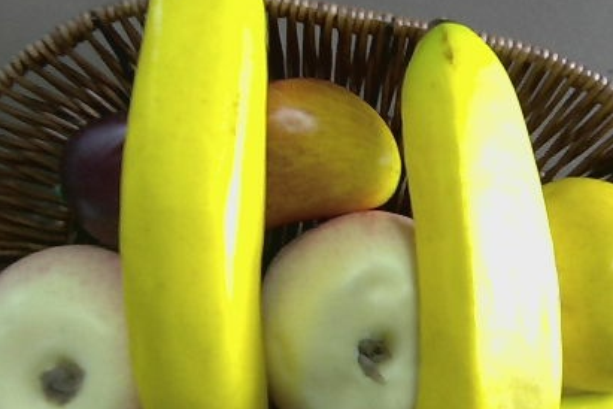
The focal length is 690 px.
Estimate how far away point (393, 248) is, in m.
0.222
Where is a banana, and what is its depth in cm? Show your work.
Pixel: (193, 164)
Endpoints: (121, 207), (263, 207)
Span in the image = 263 − 121 = 142 px
Actual span ≈ 4.0 cm
Distance = focal length × actual span ÷ span in the image = 690 × 4.0 ÷ 142 = 19.4 cm
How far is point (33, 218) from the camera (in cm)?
28.2
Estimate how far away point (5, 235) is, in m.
0.277
